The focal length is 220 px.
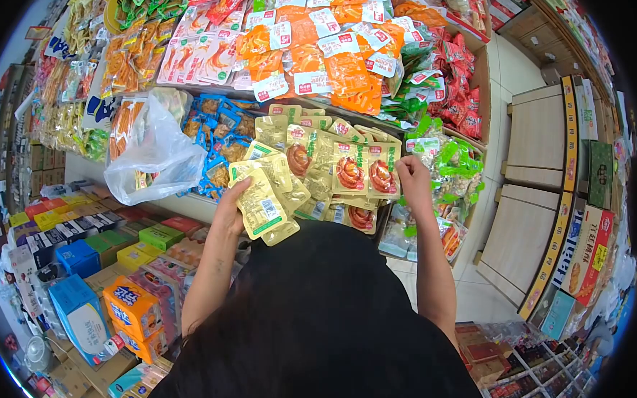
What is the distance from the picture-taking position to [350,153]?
1.450 feet

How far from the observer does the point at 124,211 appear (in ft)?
3.922

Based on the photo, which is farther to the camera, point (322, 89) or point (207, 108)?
point (207, 108)

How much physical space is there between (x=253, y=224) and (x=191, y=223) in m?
1.235

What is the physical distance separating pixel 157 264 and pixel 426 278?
111.4cm

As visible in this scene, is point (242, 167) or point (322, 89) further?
point (242, 167)

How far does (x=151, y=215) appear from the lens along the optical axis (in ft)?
4.866

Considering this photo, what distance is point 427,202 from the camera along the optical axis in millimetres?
367

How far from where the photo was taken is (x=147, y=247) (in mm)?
953

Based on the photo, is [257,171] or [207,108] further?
[207,108]

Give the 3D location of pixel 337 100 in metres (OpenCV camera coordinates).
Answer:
(0.034, -0.173, 0.363)

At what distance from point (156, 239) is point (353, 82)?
1264 mm

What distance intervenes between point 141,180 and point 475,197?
0.864 metres

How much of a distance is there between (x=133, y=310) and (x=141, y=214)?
3.896ft

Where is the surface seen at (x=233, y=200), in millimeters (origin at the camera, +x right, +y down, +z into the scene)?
(-152, 3, 377)

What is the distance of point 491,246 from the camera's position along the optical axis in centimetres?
121.3

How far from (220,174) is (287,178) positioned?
188 mm

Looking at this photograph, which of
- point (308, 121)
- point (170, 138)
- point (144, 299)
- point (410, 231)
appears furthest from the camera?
point (144, 299)

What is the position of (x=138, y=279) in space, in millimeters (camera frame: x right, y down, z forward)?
(-777, 346, 673)

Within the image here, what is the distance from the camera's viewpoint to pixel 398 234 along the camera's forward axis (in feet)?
1.670

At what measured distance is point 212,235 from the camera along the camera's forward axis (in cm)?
35.8

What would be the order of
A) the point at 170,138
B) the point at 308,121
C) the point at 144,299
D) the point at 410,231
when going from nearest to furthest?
the point at 170,138 → the point at 308,121 → the point at 410,231 → the point at 144,299

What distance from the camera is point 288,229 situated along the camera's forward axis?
40.1 cm
